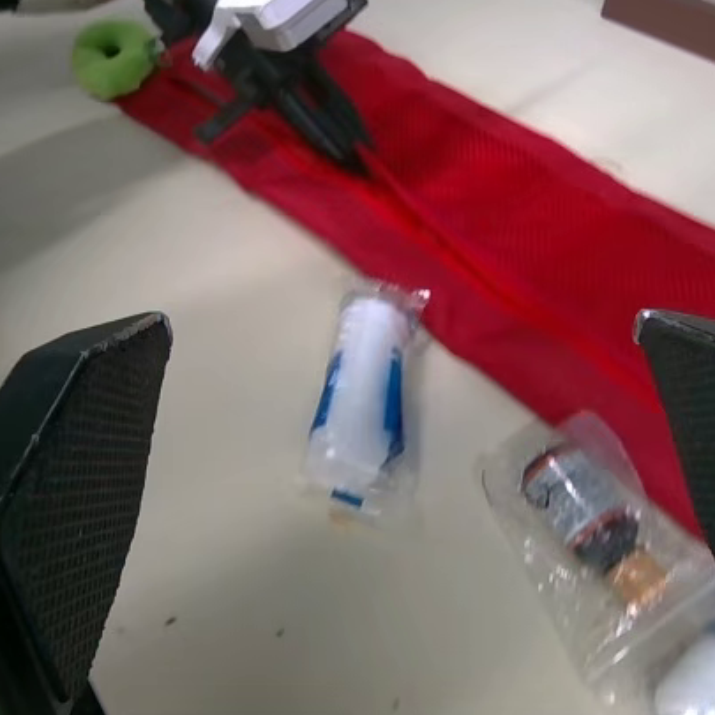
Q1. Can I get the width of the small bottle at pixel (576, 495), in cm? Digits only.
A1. 2.9

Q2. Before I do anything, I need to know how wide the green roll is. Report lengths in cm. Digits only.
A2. 5.4

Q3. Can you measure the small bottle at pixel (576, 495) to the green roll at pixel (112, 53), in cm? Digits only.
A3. 40.3

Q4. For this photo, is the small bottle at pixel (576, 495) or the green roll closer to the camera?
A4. small bottle

